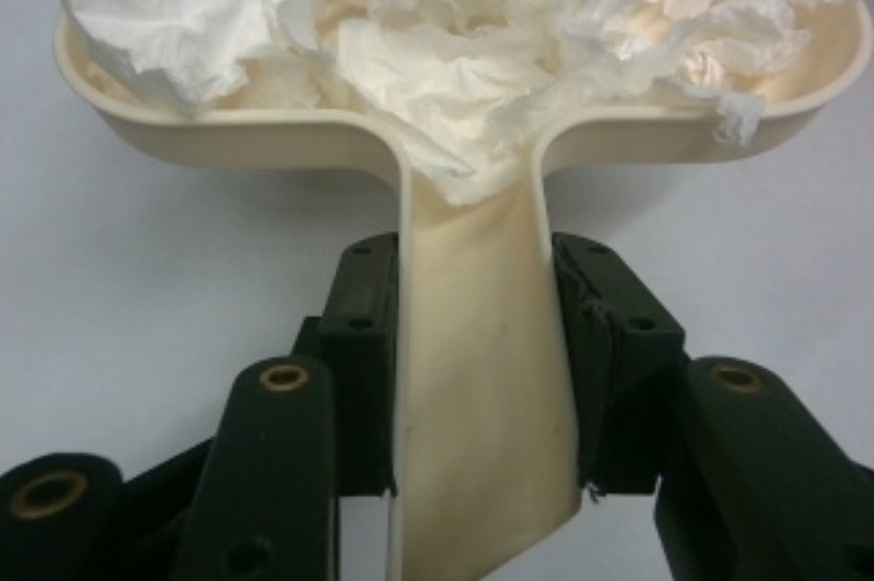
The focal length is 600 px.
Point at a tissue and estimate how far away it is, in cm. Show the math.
Location: (460, 39)
Edges: (102, 70), (782, 70)
Apparent size = 782 - 102 = 680 px
Actual size ≈ 13.0 cm
Depth = focal length * actual size / apparent size = 600 * 13.0 / 680 = 11.5 cm
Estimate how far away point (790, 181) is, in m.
0.210
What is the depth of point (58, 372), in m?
0.177
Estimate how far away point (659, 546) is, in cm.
15.1
